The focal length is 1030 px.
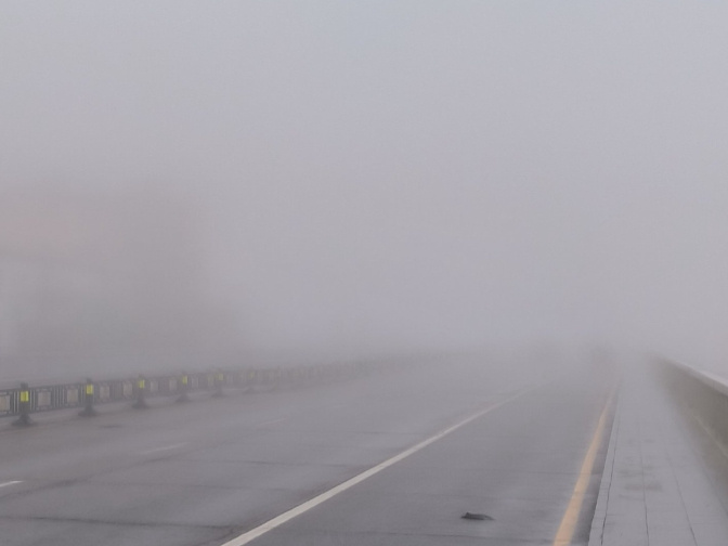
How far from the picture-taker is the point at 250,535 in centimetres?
959

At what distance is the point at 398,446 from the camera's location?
724 inches

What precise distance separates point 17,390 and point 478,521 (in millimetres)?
15432

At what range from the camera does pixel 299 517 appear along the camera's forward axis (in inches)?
420

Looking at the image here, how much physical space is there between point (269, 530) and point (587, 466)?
7253mm

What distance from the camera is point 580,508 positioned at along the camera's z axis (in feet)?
38.0

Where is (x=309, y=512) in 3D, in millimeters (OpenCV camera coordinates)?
(-581, 2548, 10973)

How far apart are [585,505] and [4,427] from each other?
14.8 meters

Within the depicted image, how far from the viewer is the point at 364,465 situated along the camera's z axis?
15.4 meters

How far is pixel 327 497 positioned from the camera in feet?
39.7

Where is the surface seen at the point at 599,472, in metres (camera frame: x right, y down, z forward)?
(3.38, 2.87, 14.86)

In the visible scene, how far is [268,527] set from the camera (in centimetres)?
1005

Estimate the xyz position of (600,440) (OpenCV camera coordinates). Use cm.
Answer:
(455, 322, 1991)

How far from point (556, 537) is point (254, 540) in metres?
2.84

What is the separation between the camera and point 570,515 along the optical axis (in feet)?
36.6

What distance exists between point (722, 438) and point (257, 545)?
10.4 m

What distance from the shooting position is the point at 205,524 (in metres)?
10.1
